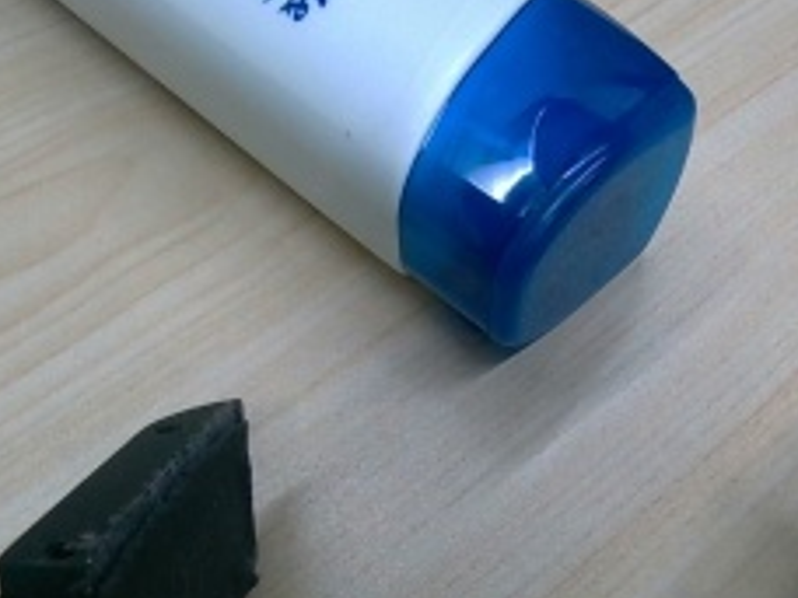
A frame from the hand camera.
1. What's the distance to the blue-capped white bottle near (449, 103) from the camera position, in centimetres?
Measured from the camera, the blue-capped white bottle near (449, 103) is 9.8 centimetres away.
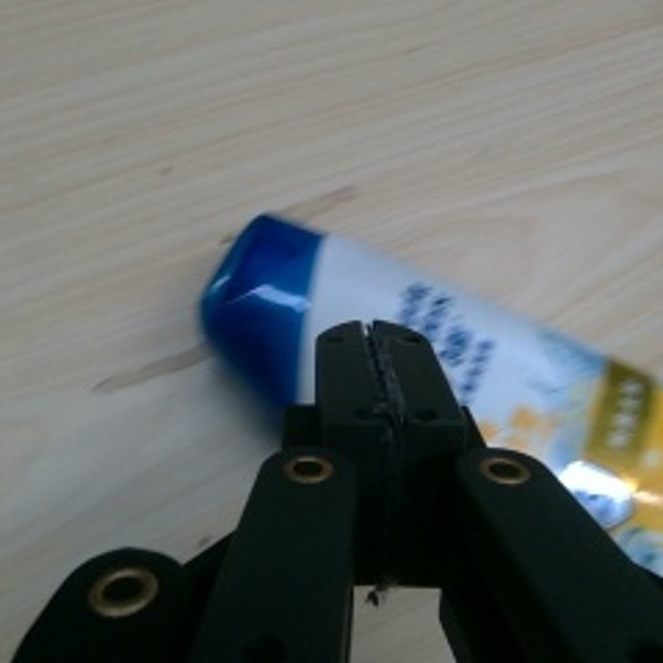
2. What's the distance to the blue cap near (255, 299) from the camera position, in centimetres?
Measured from the camera, the blue cap near (255, 299) is 15.2 centimetres away.
